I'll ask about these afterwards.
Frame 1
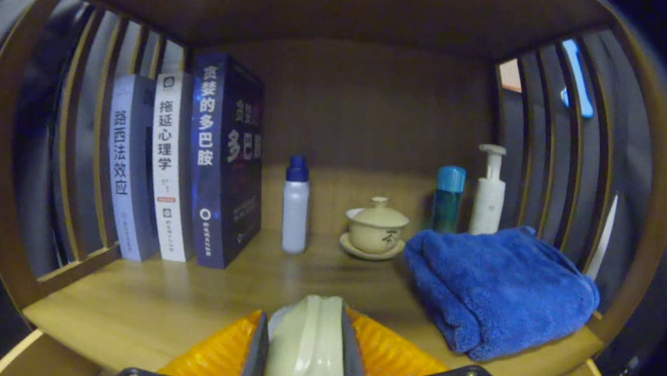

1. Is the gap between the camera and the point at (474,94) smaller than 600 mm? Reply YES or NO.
YES
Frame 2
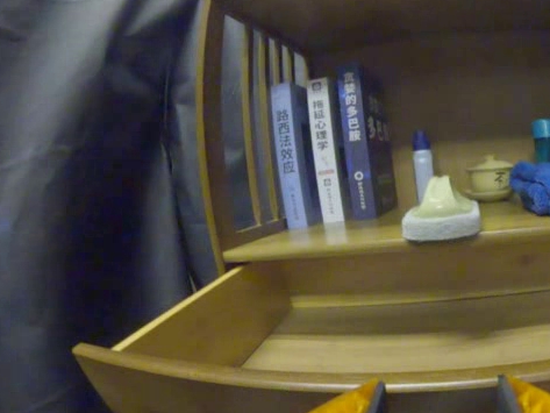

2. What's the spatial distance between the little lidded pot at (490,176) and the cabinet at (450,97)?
225 mm
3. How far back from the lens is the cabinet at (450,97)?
634 mm
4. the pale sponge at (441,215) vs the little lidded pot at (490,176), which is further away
the little lidded pot
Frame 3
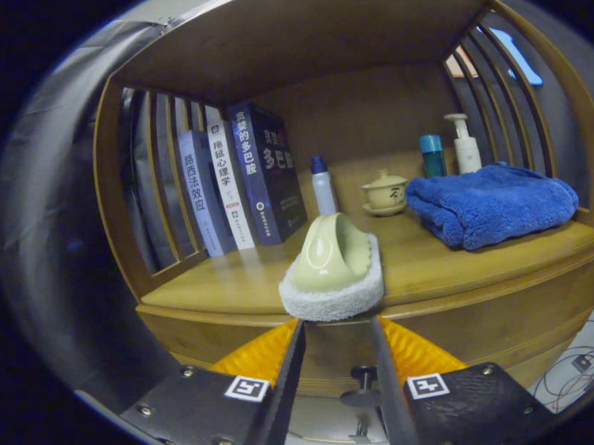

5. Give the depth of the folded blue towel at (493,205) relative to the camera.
148 mm
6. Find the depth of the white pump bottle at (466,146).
312 mm
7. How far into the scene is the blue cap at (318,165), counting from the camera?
407 mm
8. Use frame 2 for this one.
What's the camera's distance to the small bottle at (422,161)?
579 mm
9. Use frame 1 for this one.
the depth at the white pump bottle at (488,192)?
350 mm
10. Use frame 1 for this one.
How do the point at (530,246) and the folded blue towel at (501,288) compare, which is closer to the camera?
the folded blue towel at (501,288)
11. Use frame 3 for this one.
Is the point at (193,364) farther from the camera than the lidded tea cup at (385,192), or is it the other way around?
the lidded tea cup at (385,192)
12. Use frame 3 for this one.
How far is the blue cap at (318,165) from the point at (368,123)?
167 mm
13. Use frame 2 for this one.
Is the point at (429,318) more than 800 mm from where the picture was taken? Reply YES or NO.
NO
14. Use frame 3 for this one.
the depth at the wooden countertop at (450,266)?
152 mm
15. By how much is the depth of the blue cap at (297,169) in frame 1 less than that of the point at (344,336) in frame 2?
80 mm
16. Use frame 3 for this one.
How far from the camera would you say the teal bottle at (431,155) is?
337 mm
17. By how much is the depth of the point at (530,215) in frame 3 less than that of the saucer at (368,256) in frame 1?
200 mm
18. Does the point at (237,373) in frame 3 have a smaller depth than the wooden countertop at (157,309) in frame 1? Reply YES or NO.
YES
